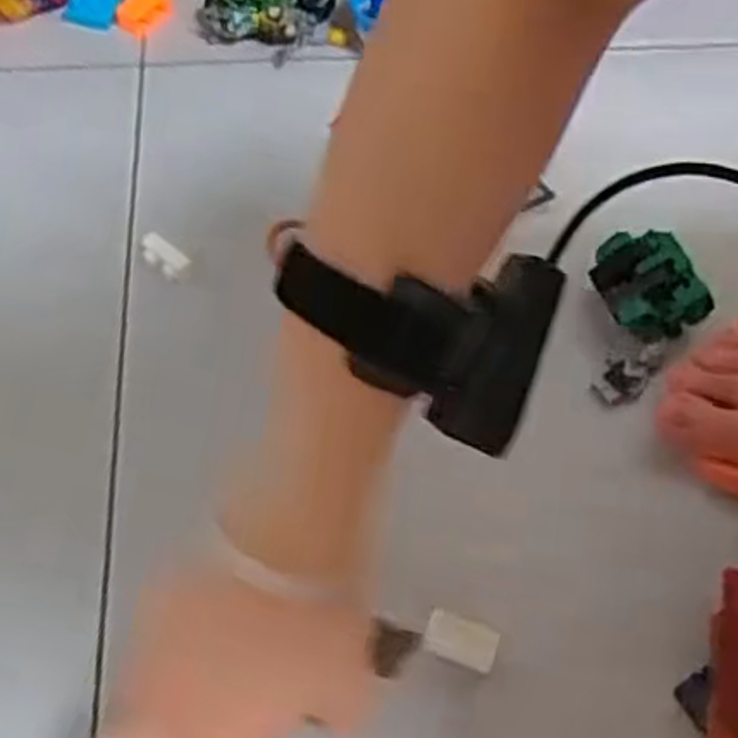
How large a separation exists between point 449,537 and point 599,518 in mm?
77

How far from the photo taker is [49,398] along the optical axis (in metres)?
0.551

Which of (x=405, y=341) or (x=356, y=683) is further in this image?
(x=356, y=683)

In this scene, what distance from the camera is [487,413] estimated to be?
36.4 cm

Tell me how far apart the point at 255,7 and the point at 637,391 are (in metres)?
0.349

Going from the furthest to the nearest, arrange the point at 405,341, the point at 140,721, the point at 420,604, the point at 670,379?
the point at 670,379 > the point at 420,604 > the point at 140,721 > the point at 405,341

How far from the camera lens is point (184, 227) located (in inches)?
23.66

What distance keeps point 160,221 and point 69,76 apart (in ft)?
0.512

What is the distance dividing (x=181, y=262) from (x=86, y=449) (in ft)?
0.383

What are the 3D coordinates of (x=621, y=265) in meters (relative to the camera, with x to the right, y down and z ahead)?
(0.138, -0.057, 0.562)

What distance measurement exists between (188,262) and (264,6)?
0.200m

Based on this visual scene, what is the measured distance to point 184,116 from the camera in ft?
2.148

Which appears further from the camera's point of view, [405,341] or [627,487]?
[627,487]

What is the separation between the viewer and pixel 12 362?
56.5cm

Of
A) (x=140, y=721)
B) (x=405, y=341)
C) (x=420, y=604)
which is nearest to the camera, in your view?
(x=405, y=341)

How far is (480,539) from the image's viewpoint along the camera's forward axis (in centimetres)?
50.0

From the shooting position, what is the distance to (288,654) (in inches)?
16.92

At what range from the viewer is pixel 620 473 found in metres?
0.530

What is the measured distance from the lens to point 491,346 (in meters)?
0.358

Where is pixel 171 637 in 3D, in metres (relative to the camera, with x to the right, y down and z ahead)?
(-0.077, 0.104, 0.418)

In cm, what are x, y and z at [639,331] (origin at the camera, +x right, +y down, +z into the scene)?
(14.7, -2.1, 56.3)

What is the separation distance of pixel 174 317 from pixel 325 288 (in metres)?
0.266

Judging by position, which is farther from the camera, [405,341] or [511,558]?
[511,558]
